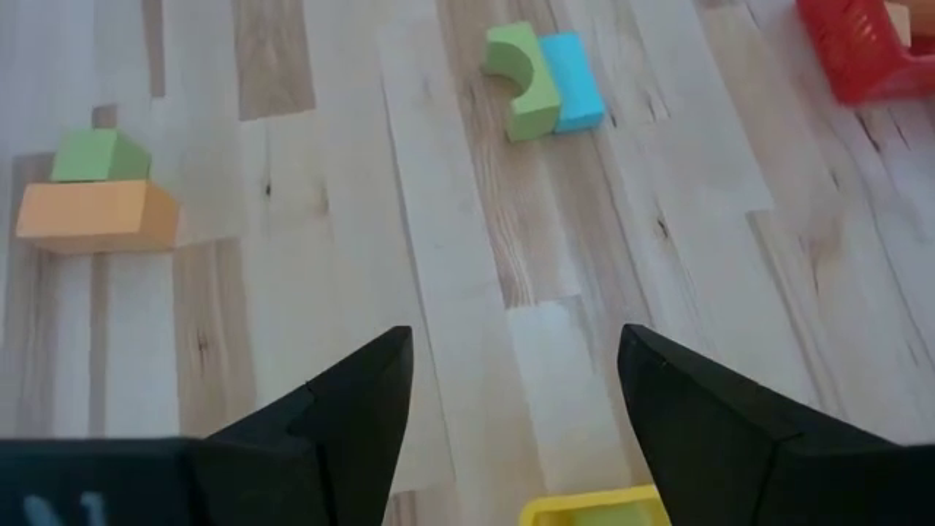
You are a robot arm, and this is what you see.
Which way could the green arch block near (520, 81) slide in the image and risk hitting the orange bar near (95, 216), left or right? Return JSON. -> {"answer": "left"}
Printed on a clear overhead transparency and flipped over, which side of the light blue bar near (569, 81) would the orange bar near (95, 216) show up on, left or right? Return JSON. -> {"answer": "right"}
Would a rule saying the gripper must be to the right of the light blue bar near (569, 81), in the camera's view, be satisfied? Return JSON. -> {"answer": "no"}
